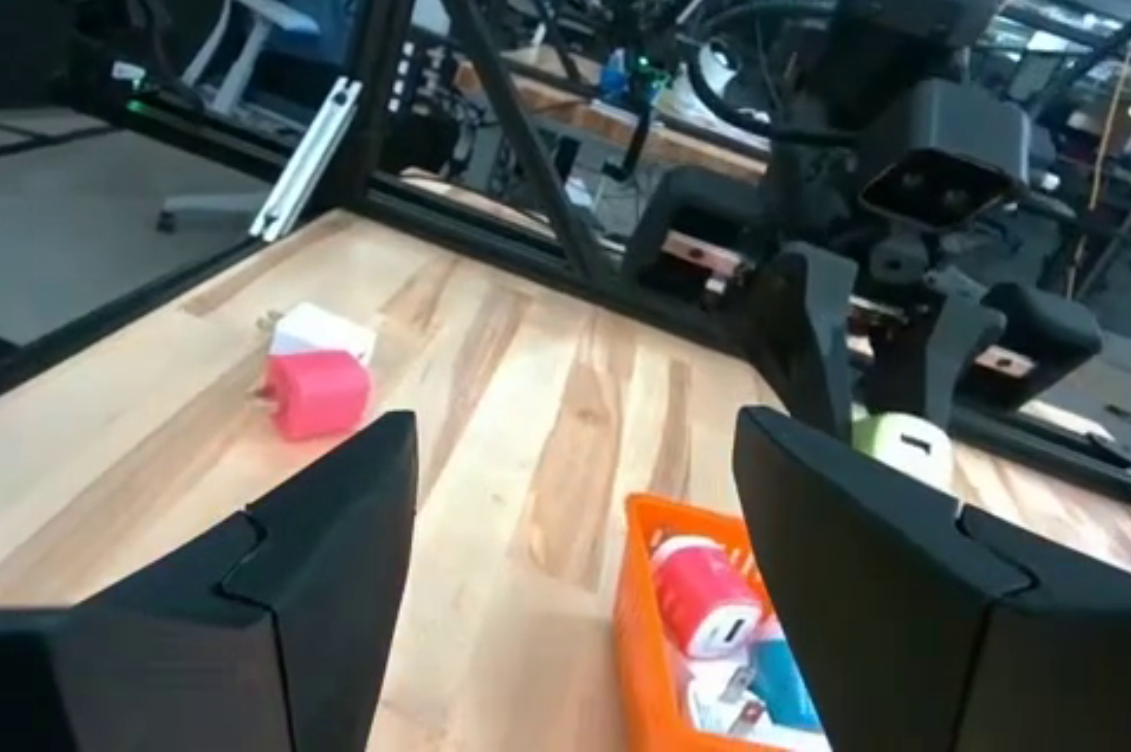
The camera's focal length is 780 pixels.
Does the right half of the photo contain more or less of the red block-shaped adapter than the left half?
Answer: Less
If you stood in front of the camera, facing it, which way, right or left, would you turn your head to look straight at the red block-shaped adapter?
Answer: Right
